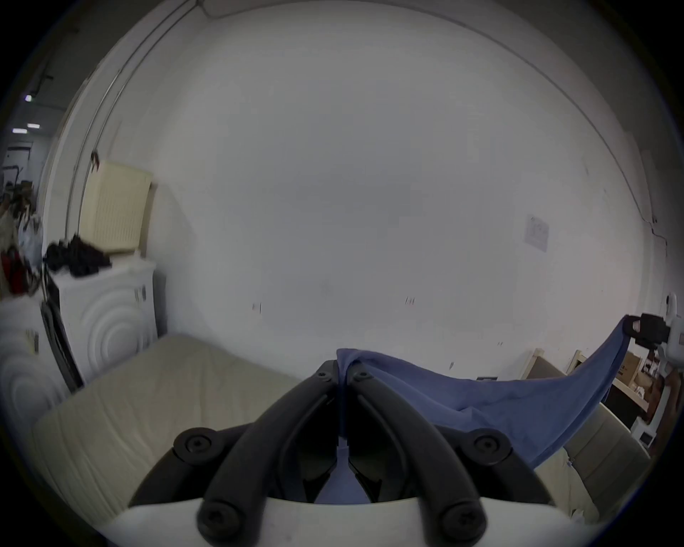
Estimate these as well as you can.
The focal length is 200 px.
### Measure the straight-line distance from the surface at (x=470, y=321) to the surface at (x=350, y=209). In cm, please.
75.5 centimeters

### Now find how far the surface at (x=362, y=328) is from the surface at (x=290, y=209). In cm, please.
58.6 centimeters

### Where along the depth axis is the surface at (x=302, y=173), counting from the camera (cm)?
76.7 centimeters

